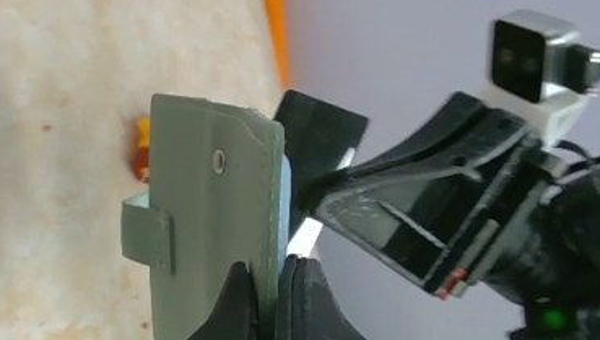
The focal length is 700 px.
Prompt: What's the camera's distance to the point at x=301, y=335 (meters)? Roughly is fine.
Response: 0.10 meters

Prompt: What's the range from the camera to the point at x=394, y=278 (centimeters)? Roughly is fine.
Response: 93 centimeters

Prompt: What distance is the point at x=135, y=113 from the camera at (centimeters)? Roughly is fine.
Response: 55 centimeters

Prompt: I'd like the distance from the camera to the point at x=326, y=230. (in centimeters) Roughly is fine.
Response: 94 centimeters

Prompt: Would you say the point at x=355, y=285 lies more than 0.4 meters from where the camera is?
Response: Yes

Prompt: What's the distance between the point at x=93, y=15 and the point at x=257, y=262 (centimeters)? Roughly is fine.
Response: 45 centimeters

